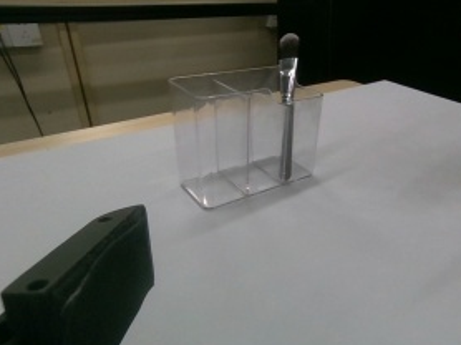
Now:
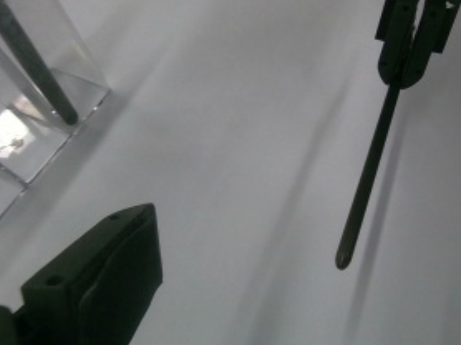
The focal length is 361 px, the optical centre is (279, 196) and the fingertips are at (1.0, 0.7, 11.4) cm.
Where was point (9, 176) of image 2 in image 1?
[237, 189]
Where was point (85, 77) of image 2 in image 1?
[302, 164]
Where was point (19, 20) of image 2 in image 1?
[294, 119]
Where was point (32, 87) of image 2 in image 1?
[277, 156]
